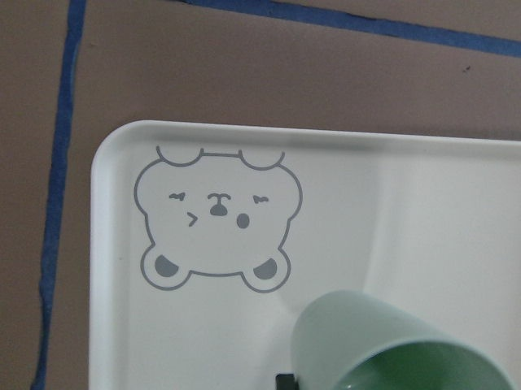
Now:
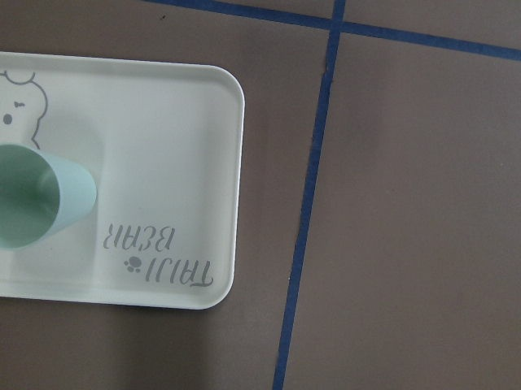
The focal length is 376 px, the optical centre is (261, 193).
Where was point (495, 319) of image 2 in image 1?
out of view
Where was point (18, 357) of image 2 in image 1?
out of view
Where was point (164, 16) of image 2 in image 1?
[469, 67]
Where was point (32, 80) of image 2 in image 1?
[279, 164]
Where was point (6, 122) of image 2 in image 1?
[240, 225]
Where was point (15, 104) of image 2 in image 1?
[255, 199]
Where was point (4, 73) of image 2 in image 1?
[238, 154]
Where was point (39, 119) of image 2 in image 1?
[289, 220]
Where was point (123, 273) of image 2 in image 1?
out of view
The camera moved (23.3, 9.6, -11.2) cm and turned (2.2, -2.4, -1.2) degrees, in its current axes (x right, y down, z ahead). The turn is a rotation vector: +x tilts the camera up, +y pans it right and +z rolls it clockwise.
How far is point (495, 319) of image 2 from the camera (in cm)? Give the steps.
Match in image 1: out of view, so can't triangulate
Estimated depth ≈ 36.8 cm
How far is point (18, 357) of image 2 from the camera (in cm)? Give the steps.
Match in image 1: out of view, so can't triangulate
Estimated depth ≈ 35.9 cm
